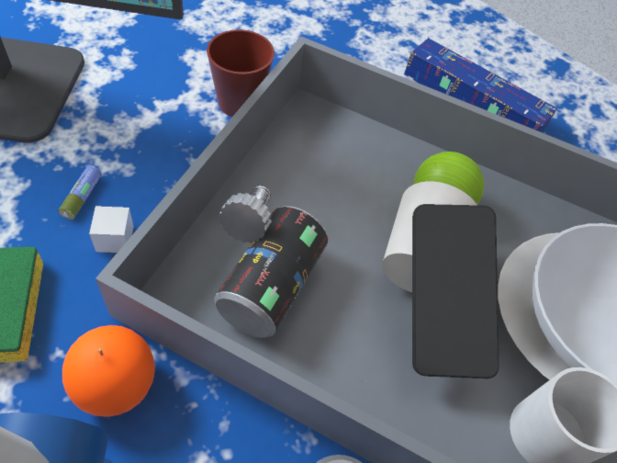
the cup at (238, 58) depth estimate (centimeters)	72
estimated depth of the box at (476, 85) (centimeters)	75
the spot at pixel (393, 278) camera depth (centimeters)	59
farther of the spot at pixel (608, 361) and the spot at pixel (501, 229)	spot at pixel (501, 229)
the battery at (80, 192) camera range (centimeters)	62
closer: the spot at pixel (142, 102) or the spot at pixel (611, 437)	spot at pixel (611, 437)
the spot at pixel (447, 147) distance from lens (centimeters)	73
